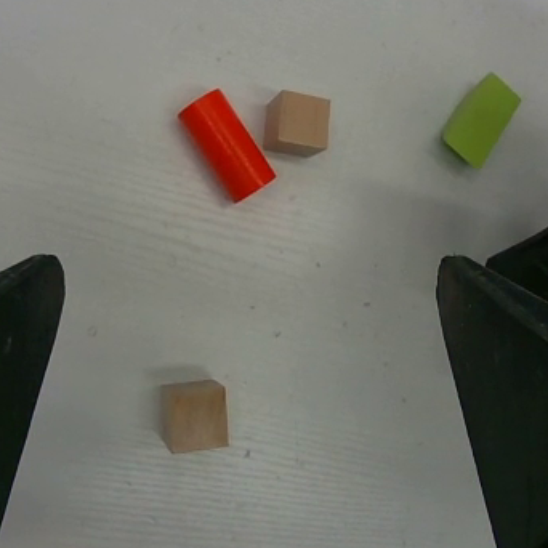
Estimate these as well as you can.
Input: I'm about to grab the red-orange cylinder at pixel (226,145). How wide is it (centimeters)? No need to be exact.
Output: I'd say 2 centimeters.
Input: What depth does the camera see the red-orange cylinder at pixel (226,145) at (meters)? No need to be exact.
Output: 0.28 meters from the camera.
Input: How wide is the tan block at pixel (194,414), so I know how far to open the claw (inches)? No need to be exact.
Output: It measures about 1 inch.
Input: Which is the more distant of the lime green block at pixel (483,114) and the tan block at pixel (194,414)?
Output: The lime green block sits farther back.
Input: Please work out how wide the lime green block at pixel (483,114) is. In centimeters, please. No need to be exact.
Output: roughly 3 centimeters
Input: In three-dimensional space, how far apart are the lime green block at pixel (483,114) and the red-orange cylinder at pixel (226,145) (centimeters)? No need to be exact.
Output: Around 15 centimeters.
